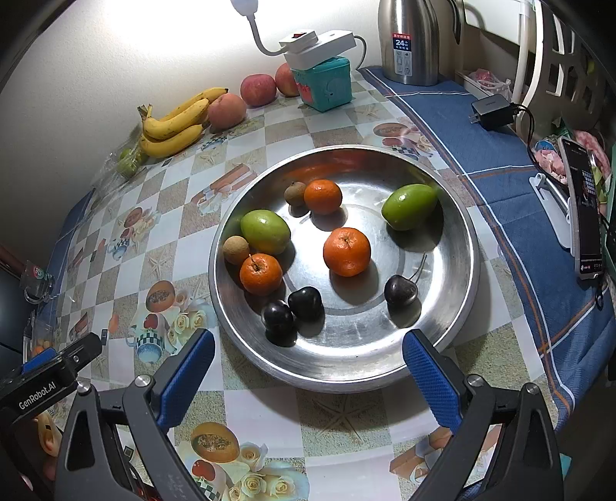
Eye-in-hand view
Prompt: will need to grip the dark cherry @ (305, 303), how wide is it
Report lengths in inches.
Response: 1.0 inches

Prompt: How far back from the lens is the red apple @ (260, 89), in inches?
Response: 14.1 inches

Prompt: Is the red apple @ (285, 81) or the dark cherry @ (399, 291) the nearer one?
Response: The dark cherry

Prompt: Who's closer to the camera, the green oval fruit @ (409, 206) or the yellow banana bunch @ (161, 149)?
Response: The green oval fruit

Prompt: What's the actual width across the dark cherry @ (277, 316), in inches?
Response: 0.9 inches

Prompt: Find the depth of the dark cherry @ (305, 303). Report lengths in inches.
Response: 7.2 inches

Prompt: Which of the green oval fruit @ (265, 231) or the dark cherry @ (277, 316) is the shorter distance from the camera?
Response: The dark cherry

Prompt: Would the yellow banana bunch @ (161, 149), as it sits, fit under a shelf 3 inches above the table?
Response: Yes

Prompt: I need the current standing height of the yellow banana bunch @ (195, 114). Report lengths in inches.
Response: 4.0 inches

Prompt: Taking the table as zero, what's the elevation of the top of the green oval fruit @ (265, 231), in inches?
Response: 1.3 inches

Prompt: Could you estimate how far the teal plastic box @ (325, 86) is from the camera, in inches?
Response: 11.4 inches

